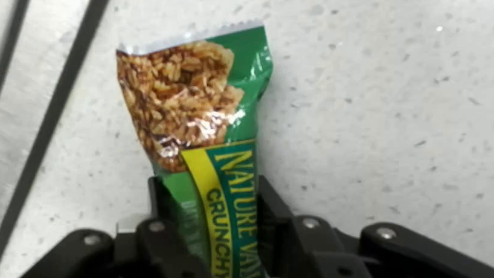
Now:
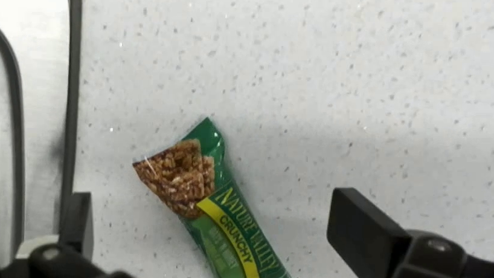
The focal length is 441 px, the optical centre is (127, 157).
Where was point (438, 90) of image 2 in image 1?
out of view
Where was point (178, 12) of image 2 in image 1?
out of view
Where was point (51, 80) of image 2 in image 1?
out of view
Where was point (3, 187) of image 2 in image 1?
out of view
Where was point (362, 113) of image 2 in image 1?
out of view
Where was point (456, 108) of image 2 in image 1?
out of view
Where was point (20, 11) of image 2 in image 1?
out of view
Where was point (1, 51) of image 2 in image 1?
out of view
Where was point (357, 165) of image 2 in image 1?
out of view
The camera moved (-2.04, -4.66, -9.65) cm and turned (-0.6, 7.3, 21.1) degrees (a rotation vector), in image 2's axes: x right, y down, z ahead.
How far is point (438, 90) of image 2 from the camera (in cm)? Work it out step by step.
In image 1: out of view, so can't triangulate
Depth ≈ 25.8 cm
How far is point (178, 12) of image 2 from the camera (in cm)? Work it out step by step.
In image 1: out of view, so can't triangulate
Depth ≈ 24.8 cm
